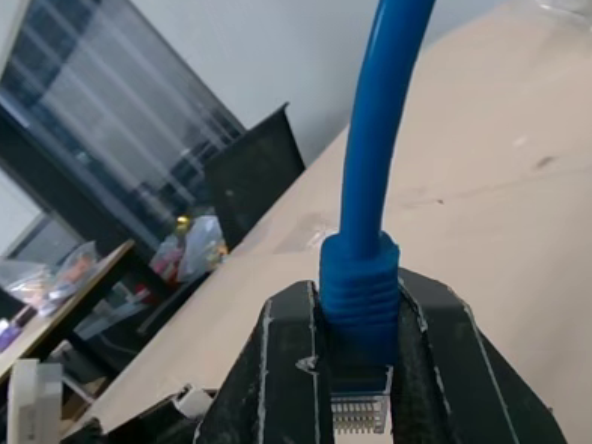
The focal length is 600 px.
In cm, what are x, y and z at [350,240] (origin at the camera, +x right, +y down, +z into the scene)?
(0.7, 0.2, 7.9)

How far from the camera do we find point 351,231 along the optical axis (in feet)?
0.257

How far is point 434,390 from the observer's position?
67mm

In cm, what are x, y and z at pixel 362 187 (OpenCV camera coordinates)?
(0.8, -0.4, 7.5)

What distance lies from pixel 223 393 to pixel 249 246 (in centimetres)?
60.5

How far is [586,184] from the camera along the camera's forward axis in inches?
11.53

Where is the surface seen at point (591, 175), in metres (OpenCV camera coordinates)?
(0.148, -0.023, 0.297)

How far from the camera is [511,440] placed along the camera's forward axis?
0.062 m

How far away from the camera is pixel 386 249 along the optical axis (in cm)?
8.1

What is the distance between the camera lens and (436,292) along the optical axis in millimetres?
84

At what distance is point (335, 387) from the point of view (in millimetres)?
87

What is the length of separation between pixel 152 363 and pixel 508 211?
0.409 meters

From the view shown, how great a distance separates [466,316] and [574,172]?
26.7cm

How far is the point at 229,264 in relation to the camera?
675mm

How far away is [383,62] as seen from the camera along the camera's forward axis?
70 millimetres
